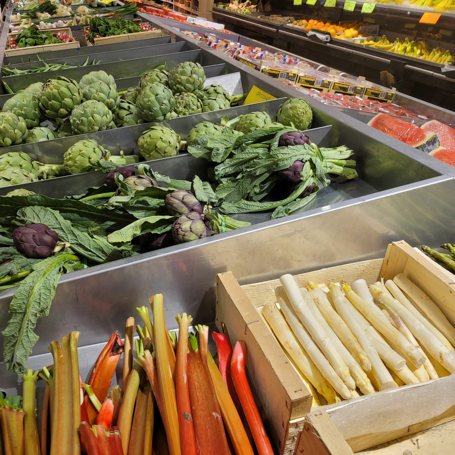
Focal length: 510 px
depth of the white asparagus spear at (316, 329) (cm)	86.3
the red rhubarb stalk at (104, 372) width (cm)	3.3
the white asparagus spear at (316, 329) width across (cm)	2.2
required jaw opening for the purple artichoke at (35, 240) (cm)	7.7
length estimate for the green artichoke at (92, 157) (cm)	16.8
